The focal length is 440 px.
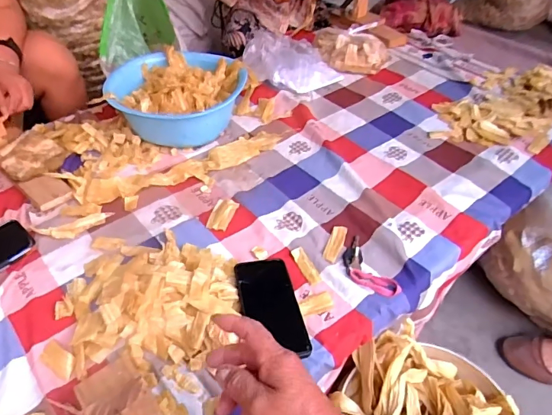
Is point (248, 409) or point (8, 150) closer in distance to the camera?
point (248, 409)

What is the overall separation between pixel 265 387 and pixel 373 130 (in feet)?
2.123

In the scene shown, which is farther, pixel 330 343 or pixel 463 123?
pixel 463 123

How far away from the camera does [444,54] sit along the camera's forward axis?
109.6cm

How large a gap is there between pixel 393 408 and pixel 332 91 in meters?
0.699

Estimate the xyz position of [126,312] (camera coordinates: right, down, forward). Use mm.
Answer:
(-195, 137, 570)

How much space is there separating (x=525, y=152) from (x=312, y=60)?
1.678ft

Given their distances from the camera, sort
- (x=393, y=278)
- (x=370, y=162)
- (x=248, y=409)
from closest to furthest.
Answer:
(x=248, y=409) < (x=393, y=278) < (x=370, y=162)

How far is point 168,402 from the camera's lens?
504mm

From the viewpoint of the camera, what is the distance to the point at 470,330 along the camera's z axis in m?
0.944

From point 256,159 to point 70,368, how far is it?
467 millimetres

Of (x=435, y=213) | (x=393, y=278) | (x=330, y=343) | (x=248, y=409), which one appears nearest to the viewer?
(x=248, y=409)

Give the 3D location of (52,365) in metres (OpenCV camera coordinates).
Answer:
(-0.277, 0.196, 0.541)

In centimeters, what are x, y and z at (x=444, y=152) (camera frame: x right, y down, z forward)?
(32.4, -10.4, 83.6)

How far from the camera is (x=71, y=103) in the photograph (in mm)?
1088

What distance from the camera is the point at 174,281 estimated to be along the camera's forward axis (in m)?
0.606

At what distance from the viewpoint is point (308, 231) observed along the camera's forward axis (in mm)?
702

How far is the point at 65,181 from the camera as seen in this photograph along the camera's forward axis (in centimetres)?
76.0

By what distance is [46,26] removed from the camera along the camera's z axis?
3.961 ft

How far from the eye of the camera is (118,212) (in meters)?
0.738

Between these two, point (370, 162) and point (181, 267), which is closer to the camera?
point (181, 267)

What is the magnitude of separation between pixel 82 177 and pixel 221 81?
1.065 ft

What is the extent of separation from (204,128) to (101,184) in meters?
0.213
